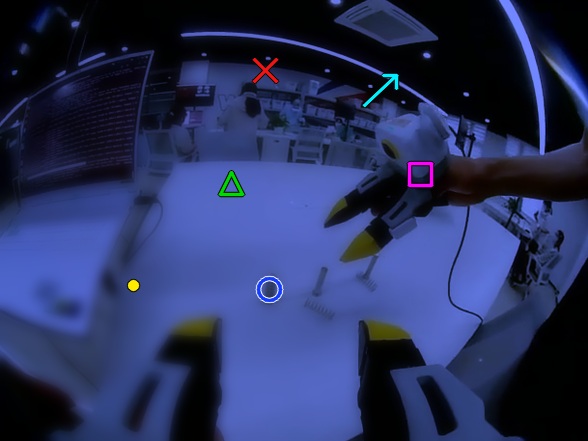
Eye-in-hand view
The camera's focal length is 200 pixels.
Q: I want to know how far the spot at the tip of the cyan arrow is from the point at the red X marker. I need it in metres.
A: It's about 3.53m.
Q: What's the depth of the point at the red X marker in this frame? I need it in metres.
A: That's 4.59m.
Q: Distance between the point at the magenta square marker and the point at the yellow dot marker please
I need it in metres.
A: The distance is about 0.45m.
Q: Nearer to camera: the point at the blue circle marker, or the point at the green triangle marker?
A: The point at the blue circle marker is closest.
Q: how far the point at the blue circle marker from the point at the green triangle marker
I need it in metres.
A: Looks like 0.57m.
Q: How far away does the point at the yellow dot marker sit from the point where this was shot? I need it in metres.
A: The point at the yellow dot marker sits about 0.27m away.
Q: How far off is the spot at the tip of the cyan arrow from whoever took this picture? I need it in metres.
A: 3.68m or so.
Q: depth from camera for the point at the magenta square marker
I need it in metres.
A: That's 0.18m.
